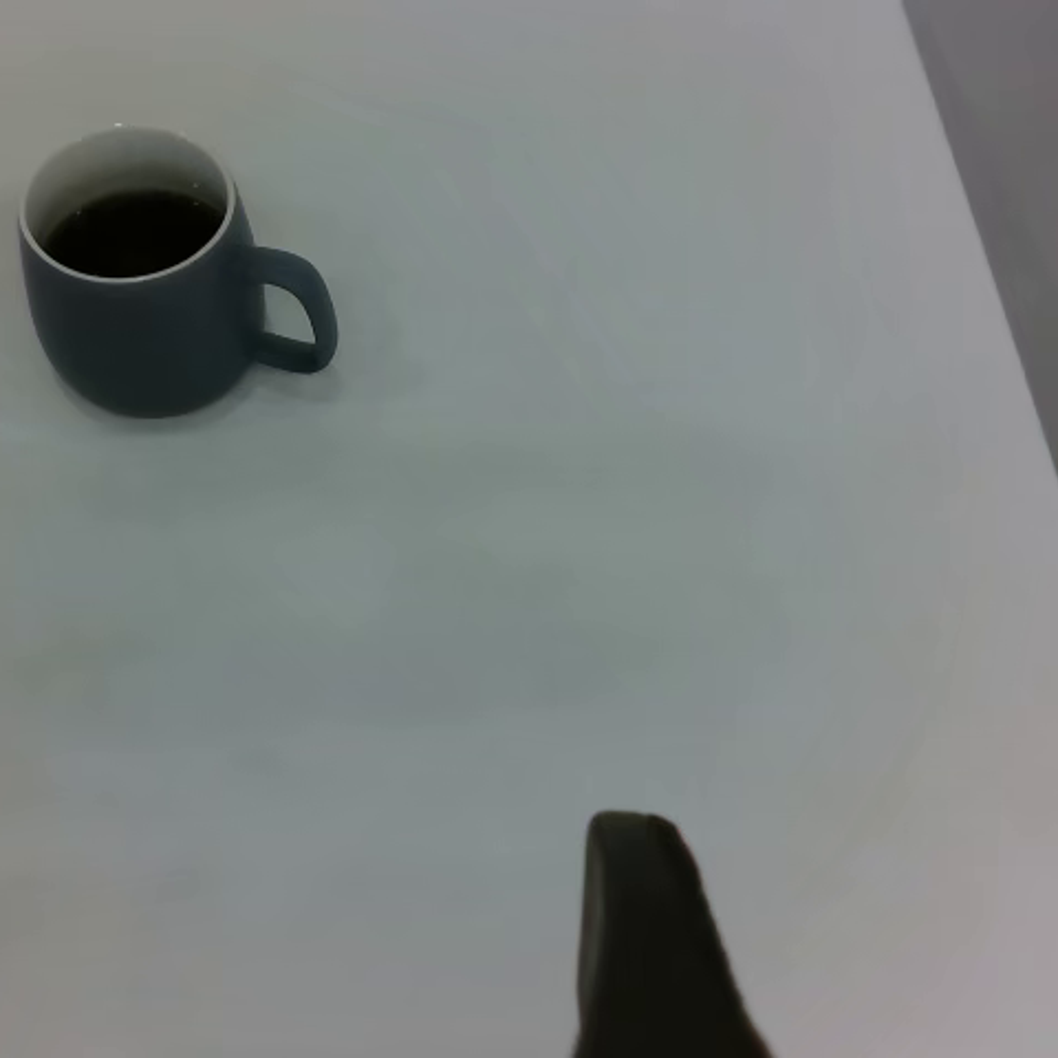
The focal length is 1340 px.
Measured across, the cup comes to 0.091 m.
The depth of the handle near (x=283, y=270) is 0.537 m.
